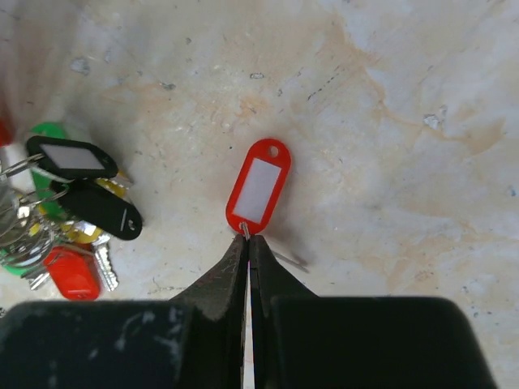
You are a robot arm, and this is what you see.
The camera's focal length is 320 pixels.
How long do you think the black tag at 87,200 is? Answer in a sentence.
My estimate is 0.049 meters.
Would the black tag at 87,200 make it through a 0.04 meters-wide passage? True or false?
True
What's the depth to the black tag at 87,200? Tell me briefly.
0.148 meters from the camera.
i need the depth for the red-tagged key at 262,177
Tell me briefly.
Close to 0.153 meters.
